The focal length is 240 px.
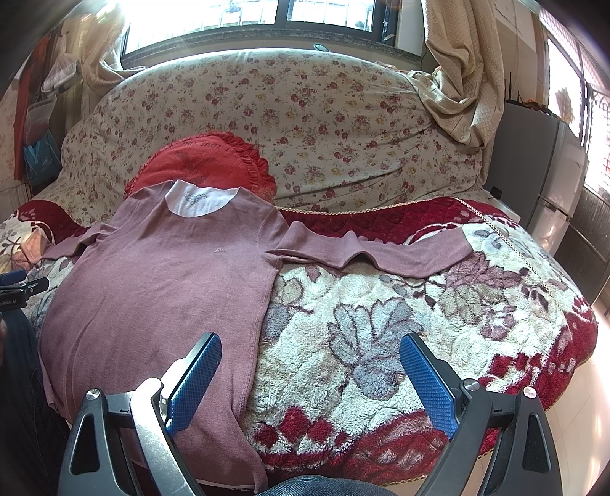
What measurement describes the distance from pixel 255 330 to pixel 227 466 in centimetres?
15.6

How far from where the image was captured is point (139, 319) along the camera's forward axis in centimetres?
24.3

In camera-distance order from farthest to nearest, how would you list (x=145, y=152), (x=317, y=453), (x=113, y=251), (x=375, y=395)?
1. (x=145, y=152)
2. (x=113, y=251)
3. (x=375, y=395)
4. (x=317, y=453)

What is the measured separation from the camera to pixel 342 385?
0.234m

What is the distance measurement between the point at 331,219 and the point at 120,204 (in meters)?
0.649

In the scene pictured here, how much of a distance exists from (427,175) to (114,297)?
2.601ft

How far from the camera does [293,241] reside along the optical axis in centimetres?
41.4

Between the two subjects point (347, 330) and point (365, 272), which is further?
point (365, 272)

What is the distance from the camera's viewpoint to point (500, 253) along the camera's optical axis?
0.308 m

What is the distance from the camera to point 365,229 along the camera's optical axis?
499 mm

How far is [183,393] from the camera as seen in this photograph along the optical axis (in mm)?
71

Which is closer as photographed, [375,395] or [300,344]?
[375,395]

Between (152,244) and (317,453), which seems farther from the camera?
(152,244)

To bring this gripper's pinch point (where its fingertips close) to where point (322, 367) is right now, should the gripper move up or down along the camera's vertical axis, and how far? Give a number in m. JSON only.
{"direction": "down", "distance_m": 0.067}

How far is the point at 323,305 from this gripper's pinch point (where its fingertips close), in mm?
179

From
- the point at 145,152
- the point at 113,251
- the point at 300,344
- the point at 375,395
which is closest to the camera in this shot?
the point at 375,395

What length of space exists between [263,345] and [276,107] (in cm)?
61.6

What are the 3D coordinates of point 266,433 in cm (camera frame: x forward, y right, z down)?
(18.8, -3.9, 15.9)

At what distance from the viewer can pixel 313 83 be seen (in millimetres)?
517

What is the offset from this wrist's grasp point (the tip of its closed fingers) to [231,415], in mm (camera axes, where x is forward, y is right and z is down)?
(51, -71, 97)

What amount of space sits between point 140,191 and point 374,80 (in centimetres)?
70.9

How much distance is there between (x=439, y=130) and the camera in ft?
1.875

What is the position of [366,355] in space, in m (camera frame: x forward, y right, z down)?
(0.262, 0.070, 0.100)

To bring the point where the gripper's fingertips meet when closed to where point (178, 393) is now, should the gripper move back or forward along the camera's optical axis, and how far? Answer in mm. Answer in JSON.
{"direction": "back", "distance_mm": 61}

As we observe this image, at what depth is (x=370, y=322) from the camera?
11.48 inches

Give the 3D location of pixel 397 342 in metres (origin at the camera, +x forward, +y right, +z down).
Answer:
(0.261, 0.110, 0.086)

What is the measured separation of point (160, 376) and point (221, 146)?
1.650 feet
